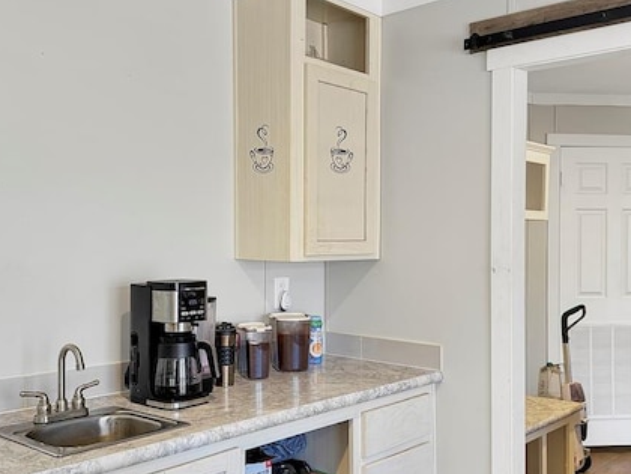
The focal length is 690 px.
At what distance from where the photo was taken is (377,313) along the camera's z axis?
9.67ft

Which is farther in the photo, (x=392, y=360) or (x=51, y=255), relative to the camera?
(x=392, y=360)

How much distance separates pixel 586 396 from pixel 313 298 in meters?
2.57

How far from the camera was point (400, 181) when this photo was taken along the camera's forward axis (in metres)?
2.87

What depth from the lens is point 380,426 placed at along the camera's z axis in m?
2.45

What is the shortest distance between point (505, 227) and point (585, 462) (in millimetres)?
2486

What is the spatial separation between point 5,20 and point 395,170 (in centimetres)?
153

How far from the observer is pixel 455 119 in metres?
2.69

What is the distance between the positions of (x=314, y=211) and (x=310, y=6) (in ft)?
2.93

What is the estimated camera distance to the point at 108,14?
2371mm

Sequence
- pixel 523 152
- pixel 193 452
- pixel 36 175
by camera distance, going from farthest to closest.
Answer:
1. pixel 523 152
2. pixel 36 175
3. pixel 193 452

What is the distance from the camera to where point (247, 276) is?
2.83 m

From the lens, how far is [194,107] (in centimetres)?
263

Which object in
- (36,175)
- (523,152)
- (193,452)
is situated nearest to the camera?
(193,452)

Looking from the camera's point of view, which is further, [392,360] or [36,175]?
[392,360]

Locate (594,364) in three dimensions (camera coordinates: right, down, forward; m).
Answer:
(1.93, 0.89, 4.68)

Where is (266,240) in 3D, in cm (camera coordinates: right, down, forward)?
(-19, 1, 264)

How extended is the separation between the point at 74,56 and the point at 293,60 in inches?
30.0

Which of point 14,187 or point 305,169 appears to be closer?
point 14,187

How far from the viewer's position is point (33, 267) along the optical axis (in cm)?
215

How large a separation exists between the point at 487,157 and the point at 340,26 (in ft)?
3.09

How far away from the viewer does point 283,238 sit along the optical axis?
2576mm

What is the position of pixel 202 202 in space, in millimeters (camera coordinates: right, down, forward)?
(-435, -131, 2655)
